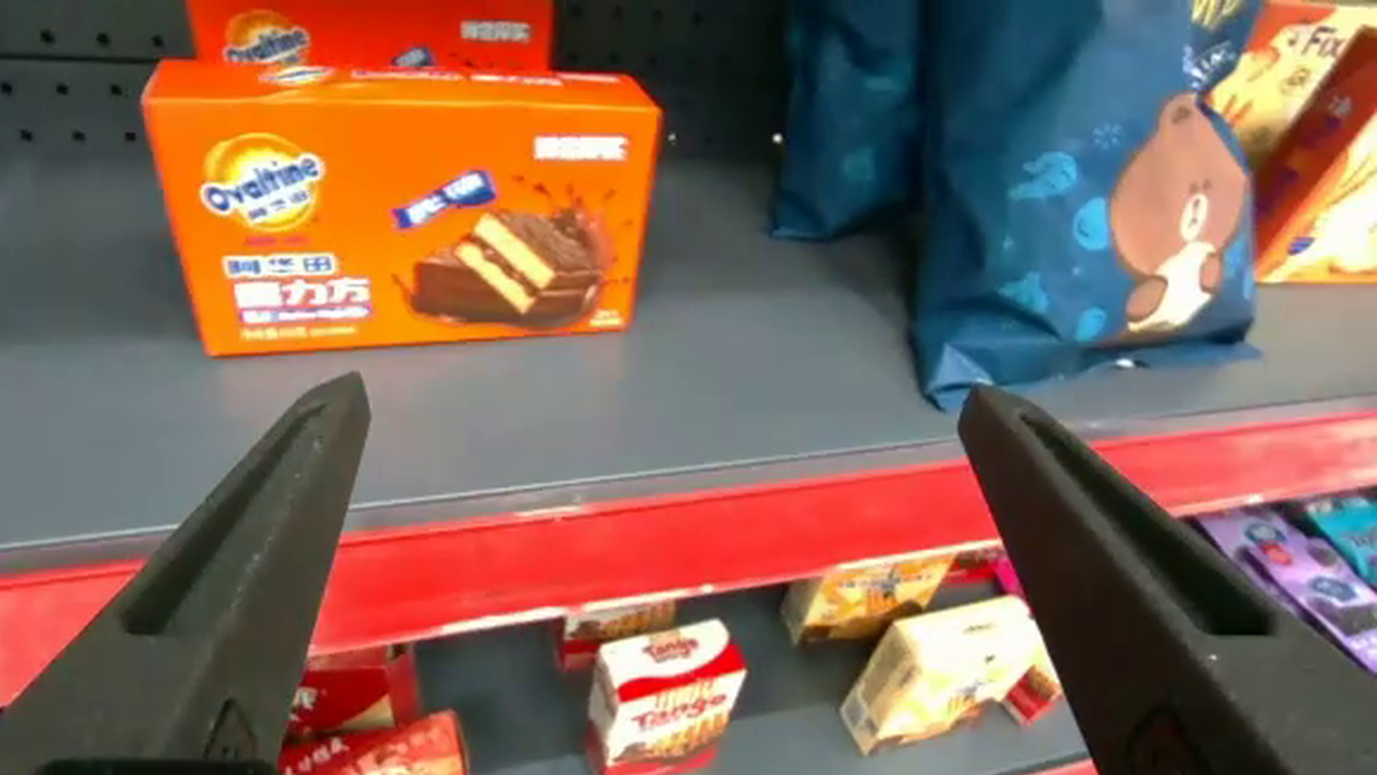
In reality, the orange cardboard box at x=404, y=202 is 105 mm wide.
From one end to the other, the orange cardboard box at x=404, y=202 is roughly 177 mm.
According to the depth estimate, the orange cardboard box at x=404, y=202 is 290 mm from the camera.
